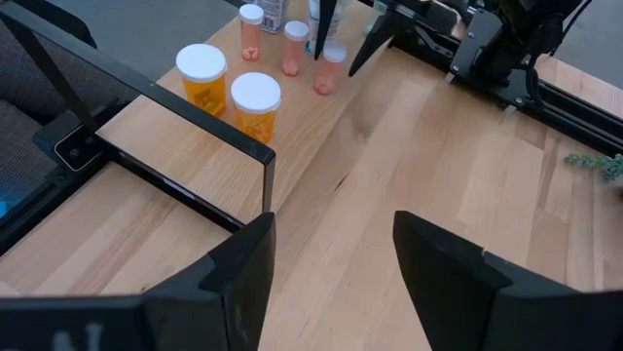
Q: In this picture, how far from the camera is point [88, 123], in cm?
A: About 30.2 centimeters from the camera.
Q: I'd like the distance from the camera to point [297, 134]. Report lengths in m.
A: I'd say 0.357 meters.
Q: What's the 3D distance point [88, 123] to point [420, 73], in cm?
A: Straight line: 46.3 centimeters.
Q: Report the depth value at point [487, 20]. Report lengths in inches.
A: Close to 22.8 inches.
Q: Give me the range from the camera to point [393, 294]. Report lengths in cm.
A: The depth is 33.2 centimeters.
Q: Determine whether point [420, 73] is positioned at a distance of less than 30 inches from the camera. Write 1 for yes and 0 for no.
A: 1
